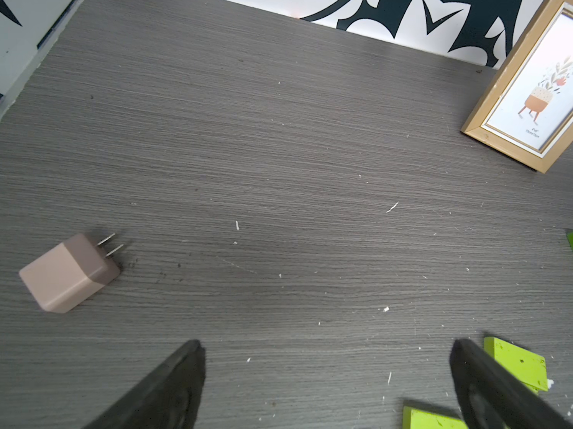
Relative to the camera, the spot at x=485, y=123 is deeper than the spot at x=263, y=265 by 3 in.
Of the spot at x=358, y=252 and the spot at x=82, y=391, nearest the camera position is the spot at x=82, y=391.
A string stretched from the spot at x=88, y=343 to the pinkish charger plug @ x=68, y=274 would measure 2 in.
Along the camera's viewing axis, the spot at x=88, y=343 is 9 in out.
From the viewpoint of this photo, the pinkish charger plug @ x=68, y=274 is 9 in away.
The spot at x=169, y=308 has a depth from the camera of 10 in.
The spot at x=82, y=391 lies at a distance from the spot at x=263, y=265 of about 6 in.
